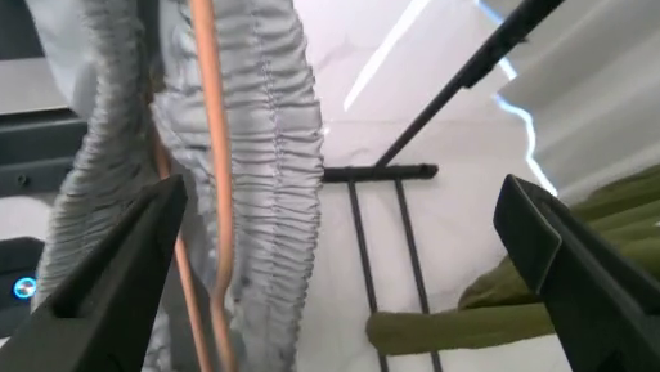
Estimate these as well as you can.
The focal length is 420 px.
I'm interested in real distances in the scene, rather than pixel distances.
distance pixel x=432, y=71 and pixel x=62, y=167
127.0 cm
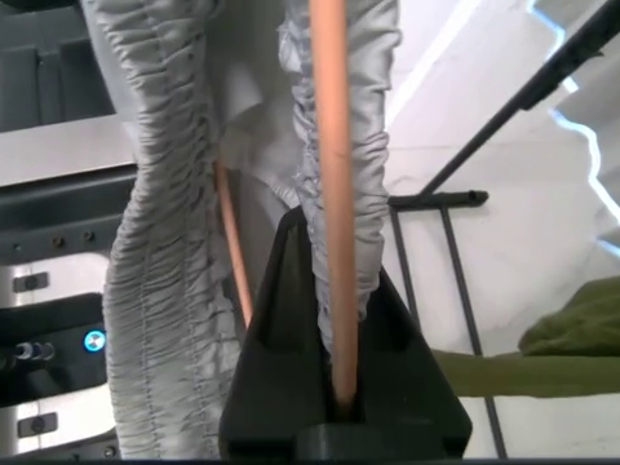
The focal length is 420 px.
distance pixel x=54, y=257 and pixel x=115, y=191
7.5 cm
